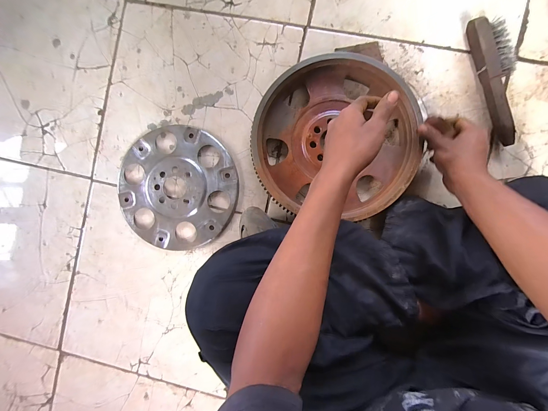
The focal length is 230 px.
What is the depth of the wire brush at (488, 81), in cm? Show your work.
Edges: (475, 18), (509, 146)
Real span parallel to the image plane ~ 24.9 cm
Span in pixels = sqrt((509 - 475)**2 + (146 - 18)**2) = 132 px
Distance from the camera = focal length * real span / span in pixels = 230 * 24.9 / 132 = 43.4 cm
